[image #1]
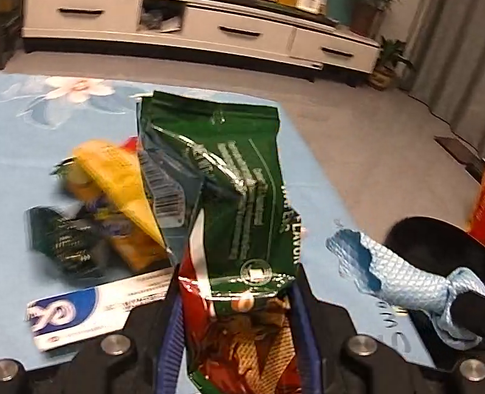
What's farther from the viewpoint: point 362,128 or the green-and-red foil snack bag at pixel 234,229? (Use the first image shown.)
point 362,128
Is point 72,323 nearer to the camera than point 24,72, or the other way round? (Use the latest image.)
point 72,323
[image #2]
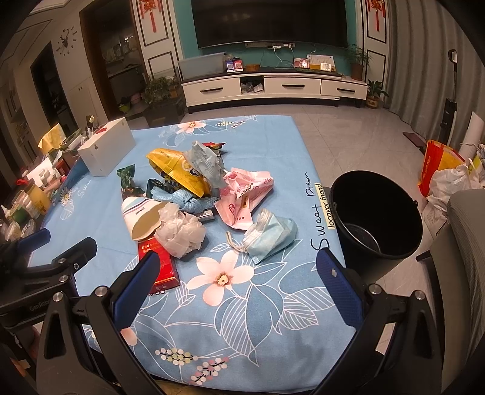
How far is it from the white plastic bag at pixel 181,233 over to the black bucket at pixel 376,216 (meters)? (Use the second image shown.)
about 0.45 metres
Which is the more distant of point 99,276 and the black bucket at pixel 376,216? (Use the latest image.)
the black bucket at pixel 376,216
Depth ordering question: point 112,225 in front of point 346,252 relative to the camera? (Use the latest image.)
no
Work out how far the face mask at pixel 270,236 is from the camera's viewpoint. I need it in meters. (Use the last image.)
about 0.25 metres
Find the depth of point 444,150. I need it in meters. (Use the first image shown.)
about 1.91 metres
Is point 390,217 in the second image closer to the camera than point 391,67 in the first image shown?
yes
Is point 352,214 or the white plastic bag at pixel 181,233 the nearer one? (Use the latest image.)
the white plastic bag at pixel 181,233
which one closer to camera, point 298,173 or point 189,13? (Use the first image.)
point 298,173
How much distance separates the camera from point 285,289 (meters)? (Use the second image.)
about 0.22 metres
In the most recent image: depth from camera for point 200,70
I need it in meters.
about 1.57 metres
